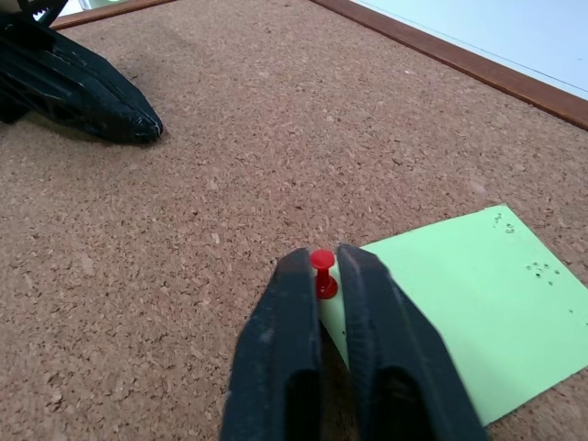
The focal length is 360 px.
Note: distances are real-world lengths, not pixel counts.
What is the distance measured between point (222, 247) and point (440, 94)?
4.99 inches

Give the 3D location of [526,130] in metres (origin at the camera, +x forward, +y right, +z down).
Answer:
(0.149, 0.099, -0.038)

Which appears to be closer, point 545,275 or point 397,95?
point 545,275

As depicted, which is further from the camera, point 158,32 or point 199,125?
point 158,32

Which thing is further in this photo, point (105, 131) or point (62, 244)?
point (105, 131)

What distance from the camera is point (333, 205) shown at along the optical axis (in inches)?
4.95

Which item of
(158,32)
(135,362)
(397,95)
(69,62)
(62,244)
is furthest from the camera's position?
(158,32)

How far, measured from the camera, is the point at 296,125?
0.516 feet

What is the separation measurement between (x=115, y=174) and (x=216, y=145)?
41mm

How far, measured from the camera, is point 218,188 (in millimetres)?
133

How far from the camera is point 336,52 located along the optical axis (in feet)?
0.66

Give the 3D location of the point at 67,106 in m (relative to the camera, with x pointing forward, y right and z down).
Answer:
(0.140, -0.087, -0.045)

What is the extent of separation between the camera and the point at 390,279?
3.12 inches

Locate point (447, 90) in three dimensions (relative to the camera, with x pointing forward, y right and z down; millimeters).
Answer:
(171, 75, -62)

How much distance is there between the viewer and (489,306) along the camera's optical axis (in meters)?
0.10

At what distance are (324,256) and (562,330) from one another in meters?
0.07

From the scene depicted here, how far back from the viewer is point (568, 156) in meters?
0.14

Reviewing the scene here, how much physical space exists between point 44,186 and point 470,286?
0.503 feet

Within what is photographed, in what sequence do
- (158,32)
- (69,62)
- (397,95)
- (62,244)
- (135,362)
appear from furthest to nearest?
(158,32) → (397,95) → (69,62) → (62,244) → (135,362)

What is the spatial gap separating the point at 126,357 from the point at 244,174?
0.07m

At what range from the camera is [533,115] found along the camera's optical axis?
15.6cm

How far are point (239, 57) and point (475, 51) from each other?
0.14 meters

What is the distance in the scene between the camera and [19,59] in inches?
5.55
